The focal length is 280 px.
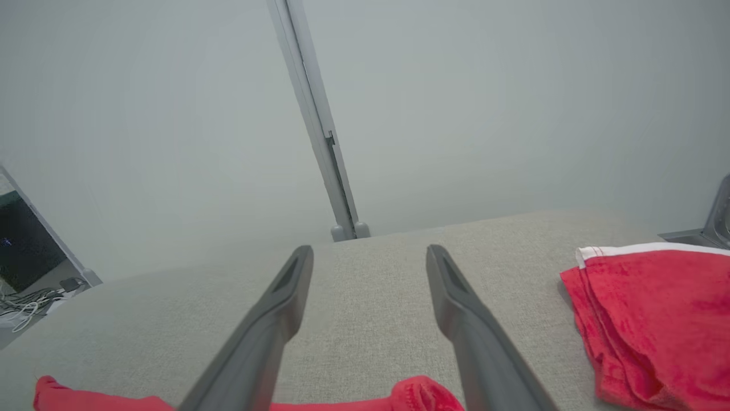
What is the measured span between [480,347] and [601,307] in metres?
0.234

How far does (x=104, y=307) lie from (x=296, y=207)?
0.463 m

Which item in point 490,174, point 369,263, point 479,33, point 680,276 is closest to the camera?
point 680,276

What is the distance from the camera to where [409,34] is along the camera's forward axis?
58.1cm

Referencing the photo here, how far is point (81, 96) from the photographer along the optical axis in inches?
27.27

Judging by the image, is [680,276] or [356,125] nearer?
[680,276]

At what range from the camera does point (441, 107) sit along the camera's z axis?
64.6 centimetres

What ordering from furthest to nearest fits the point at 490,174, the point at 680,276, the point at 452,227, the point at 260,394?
the point at 490,174
the point at 452,227
the point at 680,276
the point at 260,394

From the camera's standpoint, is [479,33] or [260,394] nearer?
[260,394]

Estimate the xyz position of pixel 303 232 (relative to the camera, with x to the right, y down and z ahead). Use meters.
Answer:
(-0.184, 0.014, 0.846)

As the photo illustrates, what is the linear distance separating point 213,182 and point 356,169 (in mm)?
406

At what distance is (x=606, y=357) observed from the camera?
19.7 centimetres

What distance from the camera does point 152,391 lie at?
284 millimetres

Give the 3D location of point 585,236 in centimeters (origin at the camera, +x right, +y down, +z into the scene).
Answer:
(29.0, 1.2, 36.7)

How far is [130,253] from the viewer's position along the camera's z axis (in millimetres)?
943

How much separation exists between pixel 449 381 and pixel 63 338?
0.570m

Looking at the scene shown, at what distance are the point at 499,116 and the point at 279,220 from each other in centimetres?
63.2

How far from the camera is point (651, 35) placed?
1.763ft

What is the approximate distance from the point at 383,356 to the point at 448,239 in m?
0.221

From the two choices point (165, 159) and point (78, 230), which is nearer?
point (165, 159)

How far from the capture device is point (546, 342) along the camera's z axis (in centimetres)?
24.4

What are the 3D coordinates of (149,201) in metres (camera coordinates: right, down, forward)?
(-0.646, -0.078, 0.835)

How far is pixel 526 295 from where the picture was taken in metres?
0.294
